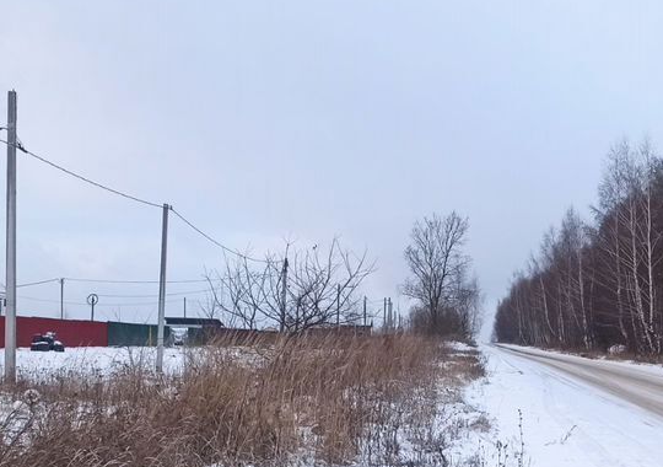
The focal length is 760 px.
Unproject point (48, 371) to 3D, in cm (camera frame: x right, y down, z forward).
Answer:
(-476, 239, 1308)

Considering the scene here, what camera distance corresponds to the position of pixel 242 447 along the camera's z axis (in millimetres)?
7163

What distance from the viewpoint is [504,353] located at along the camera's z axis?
5414cm

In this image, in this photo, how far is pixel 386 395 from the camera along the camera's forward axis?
11.4 meters

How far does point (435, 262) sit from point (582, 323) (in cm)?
1555

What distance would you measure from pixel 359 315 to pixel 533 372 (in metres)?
12.9

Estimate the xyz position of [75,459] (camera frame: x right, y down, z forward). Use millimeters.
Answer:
(-1845, 1652, 5506)

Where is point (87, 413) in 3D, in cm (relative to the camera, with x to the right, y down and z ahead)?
(-207, 156, 653)

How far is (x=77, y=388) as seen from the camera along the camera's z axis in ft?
26.5

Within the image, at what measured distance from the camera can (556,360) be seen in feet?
135

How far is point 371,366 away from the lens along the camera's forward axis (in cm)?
1236

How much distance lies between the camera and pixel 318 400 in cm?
900

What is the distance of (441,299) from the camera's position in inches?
2298

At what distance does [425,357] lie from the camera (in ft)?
65.5
